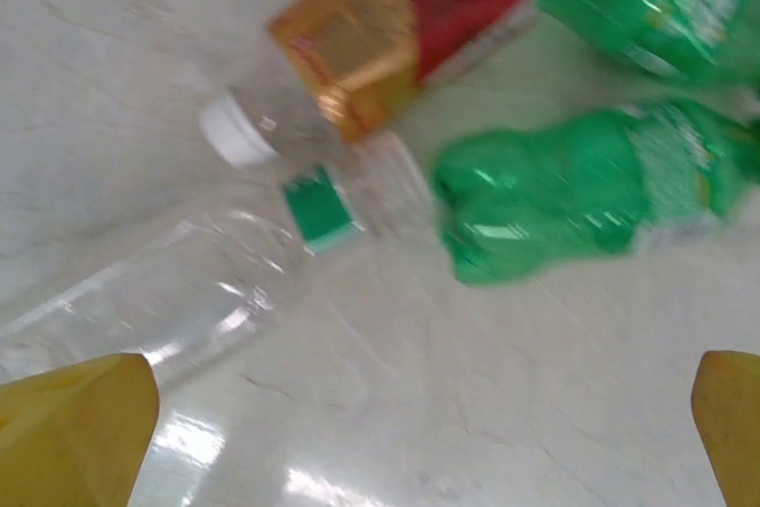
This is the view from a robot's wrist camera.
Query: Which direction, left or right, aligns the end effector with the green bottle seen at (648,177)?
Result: right
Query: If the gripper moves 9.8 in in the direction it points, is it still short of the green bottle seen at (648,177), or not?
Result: nope
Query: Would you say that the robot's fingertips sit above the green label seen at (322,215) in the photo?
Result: nope
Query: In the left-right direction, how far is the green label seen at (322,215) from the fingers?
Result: left 3.6 cm
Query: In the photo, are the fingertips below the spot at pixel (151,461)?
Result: nope
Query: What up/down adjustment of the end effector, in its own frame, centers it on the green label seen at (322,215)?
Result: down 2.5 cm
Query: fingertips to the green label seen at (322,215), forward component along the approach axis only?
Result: 10.2 cm
